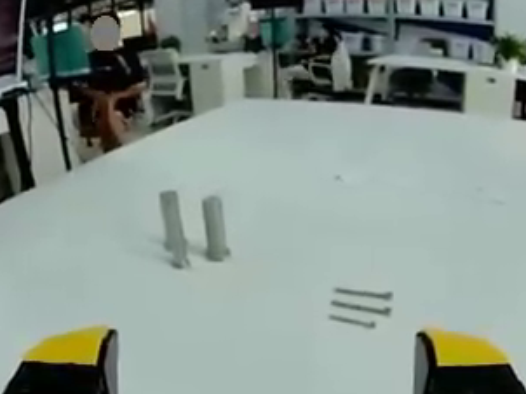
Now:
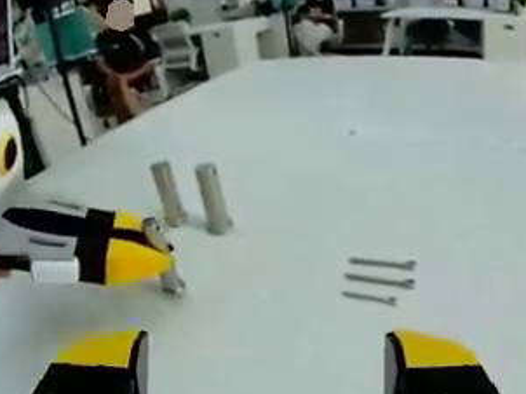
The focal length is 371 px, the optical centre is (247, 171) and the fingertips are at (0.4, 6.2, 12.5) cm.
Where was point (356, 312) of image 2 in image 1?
[341, 335]
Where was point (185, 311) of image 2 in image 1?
[182, 330]
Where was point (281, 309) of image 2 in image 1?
[274, 329]
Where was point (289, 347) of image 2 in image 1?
[282, 361]
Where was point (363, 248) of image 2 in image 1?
[347, 279]
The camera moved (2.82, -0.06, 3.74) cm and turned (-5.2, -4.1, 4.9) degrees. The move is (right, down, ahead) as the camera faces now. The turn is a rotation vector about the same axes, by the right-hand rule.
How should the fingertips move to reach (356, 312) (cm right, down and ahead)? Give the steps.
Match in image 1: (341, 335)
Lens distortion: too large to triangulate
Estimated depth ≈ 22.7 cm
Right of the camera ≈ 7.2 cm
Down from the camera ≈ 9.4 cm
From the fingertips = (right, down, depth) - fingertips = (7.2, 9.4, 22.7) - (0.4, 6.2, 12.5) = (6.8, 3.2, 10.2) cm
Between the fingers? no
